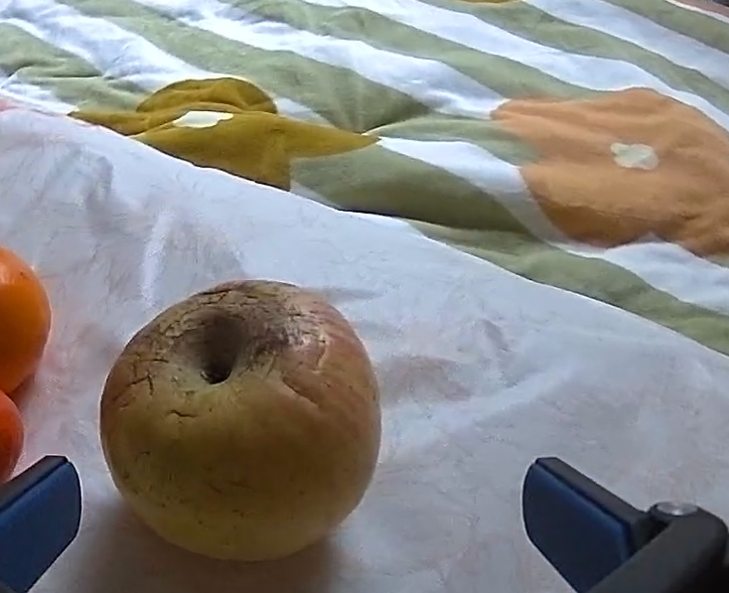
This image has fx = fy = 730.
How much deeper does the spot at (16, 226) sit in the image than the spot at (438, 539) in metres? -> roughly 0.08 meters
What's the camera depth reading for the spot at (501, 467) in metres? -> roughly 0.22 meters
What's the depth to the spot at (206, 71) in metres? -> roughly 0.76 meters
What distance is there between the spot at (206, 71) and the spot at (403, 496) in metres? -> roughly 0.65 meters
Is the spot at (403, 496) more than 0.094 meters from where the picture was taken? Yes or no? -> yes
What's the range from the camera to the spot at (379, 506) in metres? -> roughly 0.21 meters
